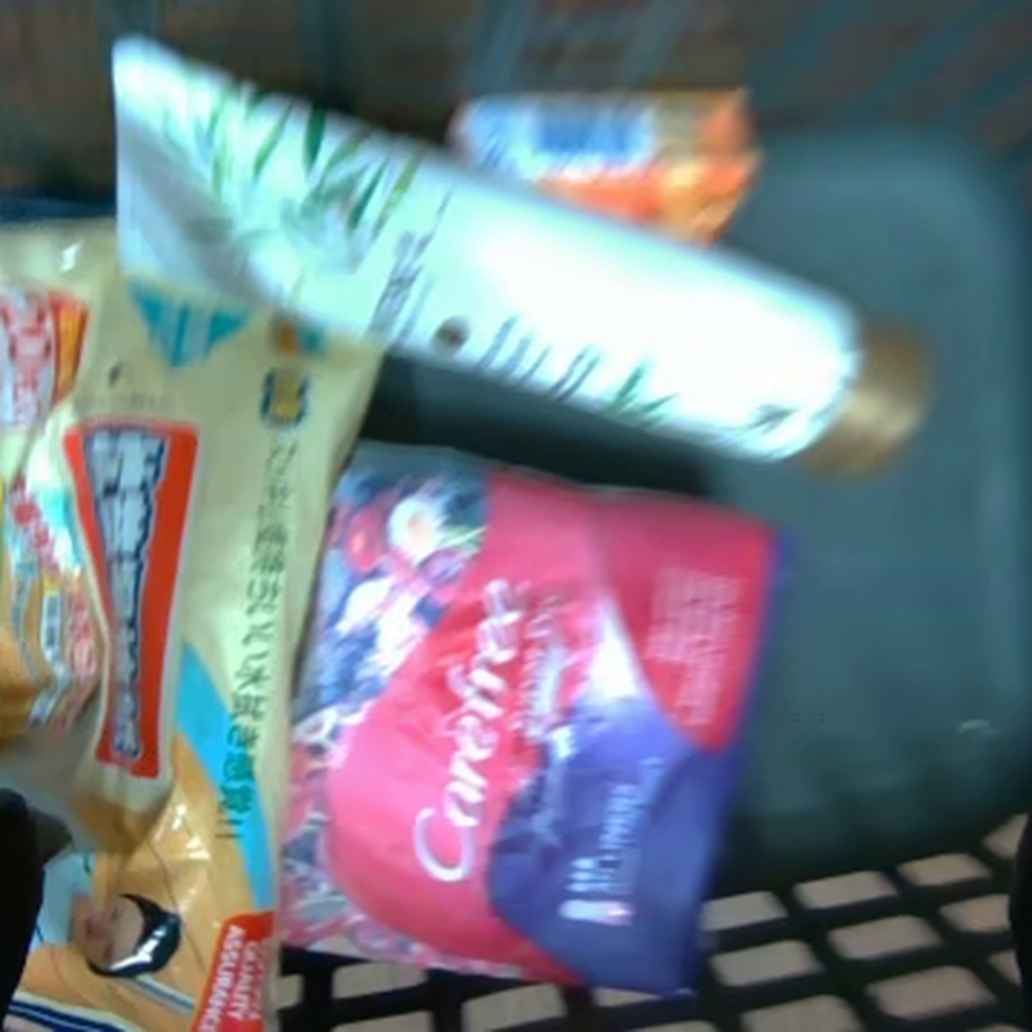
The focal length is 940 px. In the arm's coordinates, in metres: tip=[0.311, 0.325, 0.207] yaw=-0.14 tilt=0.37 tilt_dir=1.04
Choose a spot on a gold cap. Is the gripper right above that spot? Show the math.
Gold cap: pixel (867, 434)
Where the gripper would land: (424, 596)
Error right in the picture ≈ 0.122 m
Error up in the picture ≈ 0.040 m
Picture right, in the arm's axes = (cos(yaw), sin(yaw)) = (cos(-0.14), sin(-0.14)) = (0.990, -0.140)
Picture up, in the arm's axes = (-sin(yaw), cos(yaw)) = (0.140, 0.990)
Move = error right · picture right + error up · picture up = 0.122 · (0.990, -0.140) + 0.040 · (0.140, 0.990) = (0.126, 0.023) m
New position = tip + move = (0.311, 0.325) + (0.126, 0.023) = (0.437, 0.348) m
Distance to move = √(0.126² + 0.023²) = 0.128 m
Lined up (within 0.02 m)? 0.128 ≥ 0.02, so no
